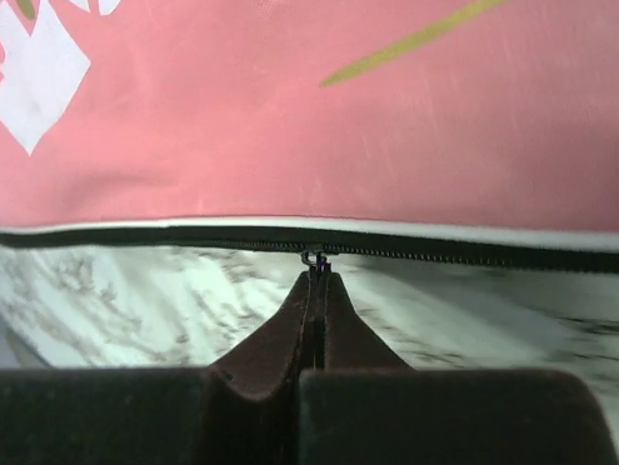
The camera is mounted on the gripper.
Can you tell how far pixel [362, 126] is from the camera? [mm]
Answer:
Approx. 114 mm
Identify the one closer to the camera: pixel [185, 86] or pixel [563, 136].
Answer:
Pixel [563, 136]
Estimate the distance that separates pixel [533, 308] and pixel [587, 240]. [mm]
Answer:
Approx. 34 mm
